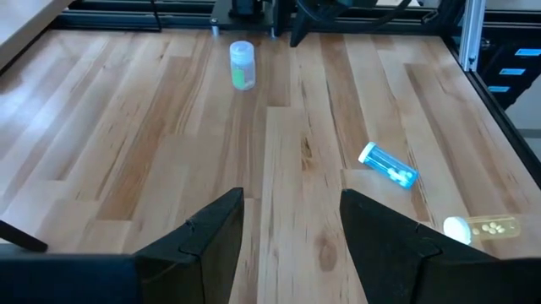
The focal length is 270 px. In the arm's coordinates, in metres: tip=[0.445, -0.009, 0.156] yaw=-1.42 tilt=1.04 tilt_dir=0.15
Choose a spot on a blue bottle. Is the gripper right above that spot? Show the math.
Blue bottle: at (374, 157)
Going straight down, the gripper lands at: (283, 296)
Error right in the image ≈ 0.105 m
Error up in the image ≈ 0.138 m
Image right, in the arm's axes = (cos(yaw), sin(yaw)) = (cos(-1.42), sin(-1.42)) = (0.150, -0.989)
Image up, in the arm's axes = (-sin(yaw), cos(yaw)) = (0.989, 0.150)
Move = error right * image right + error up * image up = 0.105 * (0.150, -0.989) + 0.138 * (0.989, 0.150) = (0.152, -0.083) m
New position = tip + move = (0.445, -0.009) + (0.152, -0.083) = (0.597, -0.092) m
Length of the move = sqrt(0.152^2 + (-0.083)^2) = 0.173 m
Lined up (within 0.02 m)? 0.173 >= 0.02, so no
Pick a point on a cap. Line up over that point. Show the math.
Cap: at (457, 230)
Going straight down, the gripper lands at: (283, 296)
Error right in the image ≈ 0.166 m
Error up in the image ≈ 0.053 m
Image right, in the arm's axes = (cos(yaw), sin(yaw)) = (cos(-1.42), sin(-1.42)) = (0.150, -0.989)
Image up, in the arm's axes = (-sin(yaw), cos(yaw)) = (0.989, 0.150)
Move = error right * image right + error up * image up = 0.166 * (0.150, -0.989) + 0.053 * (0.989, 0.150) = (0.077, -0.156) m
New position = tip + move = (0.445, -0.009) + (0.077, -0.156) = (0.522, -0.165) m
Length of the move = sqrt(0.077^2 + (-0.156)^2) = 0.174 m
Already lined up (within 0.02 m)? 0.174 >= 0.02, so no
